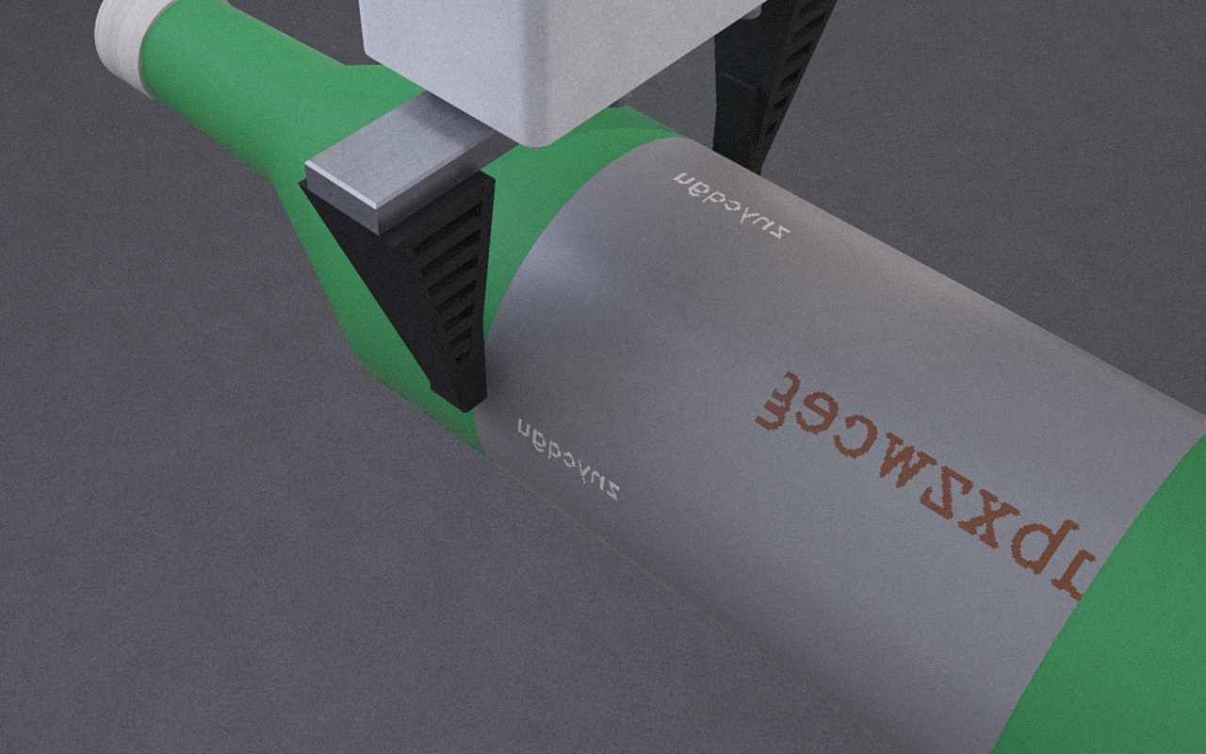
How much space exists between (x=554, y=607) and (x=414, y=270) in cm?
141.9

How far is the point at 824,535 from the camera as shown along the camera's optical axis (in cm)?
23.1

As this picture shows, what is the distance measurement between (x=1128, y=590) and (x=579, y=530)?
1488 mm

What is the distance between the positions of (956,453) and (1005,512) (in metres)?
0.01

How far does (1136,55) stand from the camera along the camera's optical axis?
237.5 cm

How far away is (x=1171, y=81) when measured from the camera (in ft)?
7.63

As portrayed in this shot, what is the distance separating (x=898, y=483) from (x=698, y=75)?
7.034ft

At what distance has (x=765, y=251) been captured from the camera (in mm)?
251

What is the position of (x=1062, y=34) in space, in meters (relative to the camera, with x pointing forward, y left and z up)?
(2.412, -0.757, 0.565)

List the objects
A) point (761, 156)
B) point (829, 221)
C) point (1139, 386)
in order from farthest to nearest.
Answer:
point (761, 156)
point (829, 221)
point (1139, 386)

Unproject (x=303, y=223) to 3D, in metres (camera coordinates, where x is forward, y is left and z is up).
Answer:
(0.303, 0.062, 0.032)

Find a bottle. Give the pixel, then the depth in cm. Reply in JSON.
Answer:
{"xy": [775, 415], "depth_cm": 23.6}

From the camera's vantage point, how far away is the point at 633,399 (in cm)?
24.8

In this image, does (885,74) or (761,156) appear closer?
(761,156)

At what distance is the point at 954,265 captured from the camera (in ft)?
6.61

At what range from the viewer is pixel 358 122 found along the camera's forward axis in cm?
29.2

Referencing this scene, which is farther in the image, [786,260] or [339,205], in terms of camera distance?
[786,260]

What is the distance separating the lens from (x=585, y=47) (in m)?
0.21
